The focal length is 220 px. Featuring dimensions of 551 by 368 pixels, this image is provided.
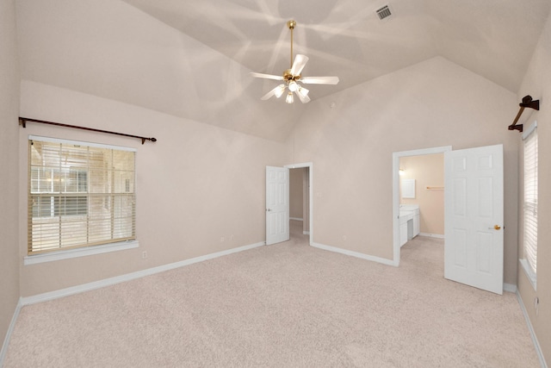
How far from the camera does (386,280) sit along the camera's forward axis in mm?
3422

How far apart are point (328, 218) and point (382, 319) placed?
2793 millimetres

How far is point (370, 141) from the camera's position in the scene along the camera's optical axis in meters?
4.43

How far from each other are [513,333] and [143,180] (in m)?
5.03

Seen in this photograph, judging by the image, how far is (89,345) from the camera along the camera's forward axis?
2029 millimetres

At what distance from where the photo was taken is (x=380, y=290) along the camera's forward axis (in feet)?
10.2

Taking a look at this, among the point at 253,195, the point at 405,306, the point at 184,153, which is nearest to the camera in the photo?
the point at 405,306

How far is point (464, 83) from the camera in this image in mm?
3379

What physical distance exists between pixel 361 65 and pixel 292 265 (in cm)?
378

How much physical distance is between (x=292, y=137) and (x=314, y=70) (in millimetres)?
2134

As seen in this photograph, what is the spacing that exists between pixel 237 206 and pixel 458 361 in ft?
13.6

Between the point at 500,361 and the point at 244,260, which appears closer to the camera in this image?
the point at 500,361

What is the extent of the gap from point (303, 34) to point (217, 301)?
12.2 ft

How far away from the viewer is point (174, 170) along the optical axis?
13.3 ft

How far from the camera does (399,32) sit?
9.84 feet

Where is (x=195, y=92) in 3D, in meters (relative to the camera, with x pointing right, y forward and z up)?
(-1.38, 3.83, 1.58)

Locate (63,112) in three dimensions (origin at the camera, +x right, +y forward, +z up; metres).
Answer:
(-2.85, 2.96, 0.96)

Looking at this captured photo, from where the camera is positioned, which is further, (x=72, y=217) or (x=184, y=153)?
(x=184, y=153)

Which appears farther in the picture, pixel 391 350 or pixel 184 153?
pixel 184 153

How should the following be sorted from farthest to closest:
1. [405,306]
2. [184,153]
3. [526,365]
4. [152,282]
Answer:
[184,153]
[152,282]
[405,306]
[526,365]

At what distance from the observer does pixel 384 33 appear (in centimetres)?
302

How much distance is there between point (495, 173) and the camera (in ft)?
9.80

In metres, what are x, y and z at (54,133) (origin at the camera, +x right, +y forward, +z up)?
(-2.91, 2.90, 0.67)
